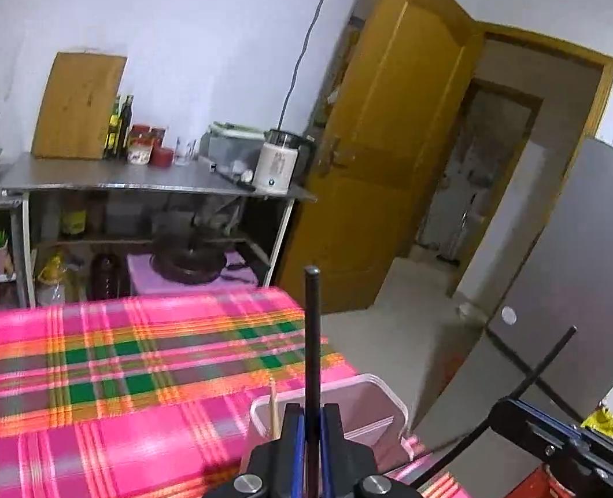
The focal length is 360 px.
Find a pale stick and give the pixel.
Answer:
[273, 409]

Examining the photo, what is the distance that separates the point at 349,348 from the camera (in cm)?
184.3

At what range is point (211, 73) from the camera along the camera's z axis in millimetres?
1437

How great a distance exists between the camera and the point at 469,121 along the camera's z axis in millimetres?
3317

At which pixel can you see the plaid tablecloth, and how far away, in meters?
(59,409), 0.318 meters

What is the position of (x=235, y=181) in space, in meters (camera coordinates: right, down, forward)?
(-0.275, -0.272, 1.369)

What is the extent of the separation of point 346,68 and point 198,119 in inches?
28.17

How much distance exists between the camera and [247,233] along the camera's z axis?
177.2 centimetres

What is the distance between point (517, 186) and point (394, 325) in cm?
165.2

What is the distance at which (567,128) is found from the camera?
217.4cm

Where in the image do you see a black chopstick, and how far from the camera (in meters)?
(313, 380), 0.107 meters

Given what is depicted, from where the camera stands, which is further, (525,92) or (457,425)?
(525,92)

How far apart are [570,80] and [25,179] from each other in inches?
136.98

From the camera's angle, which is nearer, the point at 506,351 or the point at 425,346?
the point at 506,351

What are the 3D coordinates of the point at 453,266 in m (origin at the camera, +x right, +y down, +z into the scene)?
(1.720, 0.161, 3.929)

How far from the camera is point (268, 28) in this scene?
1.453 meters

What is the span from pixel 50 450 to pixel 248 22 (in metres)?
1.697

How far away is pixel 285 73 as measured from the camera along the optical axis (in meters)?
1.618

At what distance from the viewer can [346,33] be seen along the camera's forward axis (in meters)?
1.650

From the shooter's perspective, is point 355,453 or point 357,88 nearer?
point 355,453
